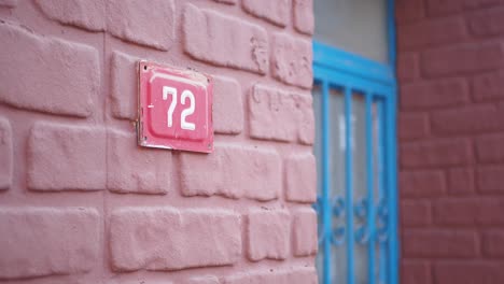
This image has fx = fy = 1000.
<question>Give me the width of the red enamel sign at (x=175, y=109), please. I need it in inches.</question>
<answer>The real width of the red enamel sign at (x=175, y=109) is roughly 6.0 in.</answer>
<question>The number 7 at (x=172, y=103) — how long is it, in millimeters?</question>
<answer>A ruler laid along the number 7 at (x=172, y=103) would read about 57 mm.</answer>
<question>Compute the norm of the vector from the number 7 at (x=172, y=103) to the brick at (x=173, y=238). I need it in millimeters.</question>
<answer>The straight-line distance between the number 7 at (x=172, y=103) and the brick at (x=173, y=238) is 205 mm.</answer>
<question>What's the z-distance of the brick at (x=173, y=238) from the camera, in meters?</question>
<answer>The depth of the brick at (x=173, y=238) is 1.525 m.</answer>
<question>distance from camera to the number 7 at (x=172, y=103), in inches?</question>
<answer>In this image, the depth of the number 7 at (x=172, y=103) is roughly 60.4 in.</answer>
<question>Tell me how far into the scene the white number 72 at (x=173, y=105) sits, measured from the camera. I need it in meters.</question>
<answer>In camera coordinates, the white number 72 at (x=173, y=105) has a depth of 1.535 m.</answer>
